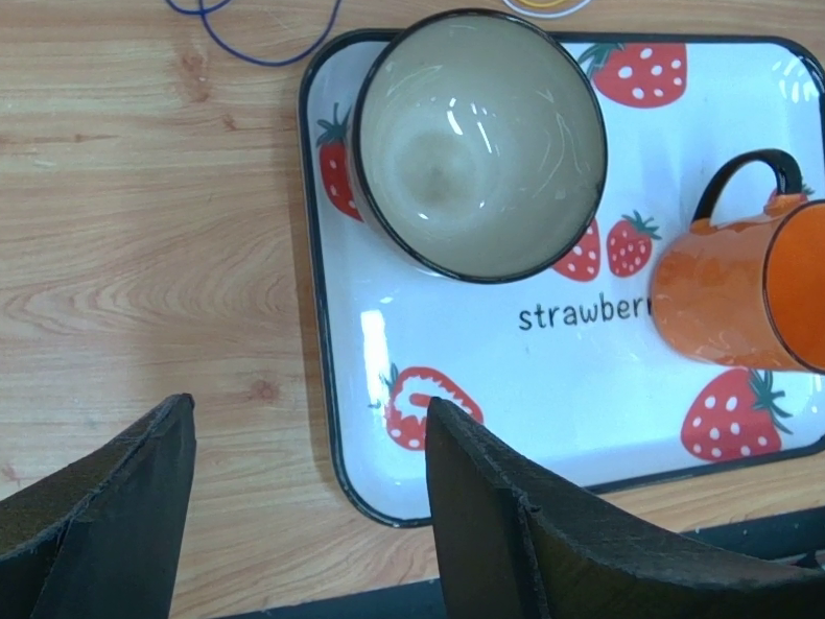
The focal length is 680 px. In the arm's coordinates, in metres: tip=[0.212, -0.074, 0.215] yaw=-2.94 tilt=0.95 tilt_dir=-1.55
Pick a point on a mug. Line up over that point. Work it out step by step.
Mug: at (760, 296)
Going straight down, the gripper lands at: (217, 386)
Error right in the image: about 0.259 m
Error up in the image: about 0.047 m
Image right, in the arm's axes = (cos(yaw), sin(yaw)) = (cos(-2.94), sin(-2.94)) = (-0.980, -0.200)
Image up, in the arm's axes = (-sin(yaw), cos(yaw)) = (0.200, -0.980)
Move = error right * image right + error up * image up = 0.259 * (-0.980, -0.200) + 0.047 * (0.200, -0.980) = (-0.244, -0.098) m
New position = tip + move = (0.212, -0.074) + (-0.244, -0.098) = (-0.032, -0.172) m
Distance to move = sqrt((-0.244)^2 + (-0.098)^2) = 0.263 m
Lined up before the move (within 0.02 m)? 0.263 >= 0.02, so no
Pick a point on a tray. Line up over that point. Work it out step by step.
Tray: at (542, 349)
Going straight down, the gripper lands at: (217, 386)
Error right in the image: about 0.188 m
Error up in the image: about 0.022 m
Image right, in the arm's axes = (cos(yaw), sin(yaw)) = (cos(-2.94), sin(-2.94)) = (-0.980, -0.200)
Image up, in the arm's axes = (-sin(yaw), cos(yaw)) = (0.200, -0.980)
Move = error right * image right + error up * image up = 0.188 * (-0.980, -0.200) + 0.022 * (0.200, -0.980) = (-0.180, -0.059) m
New position = tip + move = (0.212, -0.074) + (-0.180, -0.059) = (0.032, -0.133) m
Distance to move = sqrt((-0.180)^2 + (-0.059)^2) = 0.189 m
Lined up before the move (within 0.02 m)? 0.189 >= 0.02, so no
